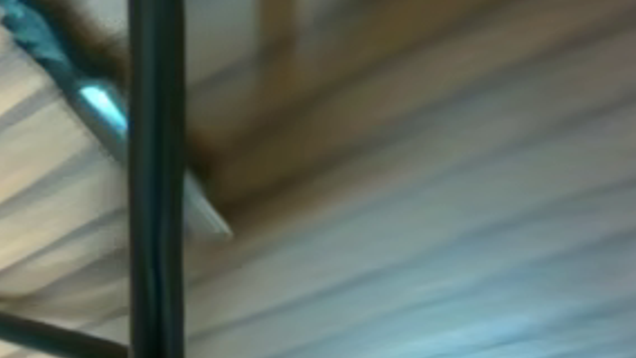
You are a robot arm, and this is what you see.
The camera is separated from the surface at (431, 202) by 106 mm.
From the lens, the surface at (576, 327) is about 111 mm away.
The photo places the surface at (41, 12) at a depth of 101 mm.
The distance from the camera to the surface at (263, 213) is 109 mm.
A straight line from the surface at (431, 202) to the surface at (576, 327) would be 28 mm long.
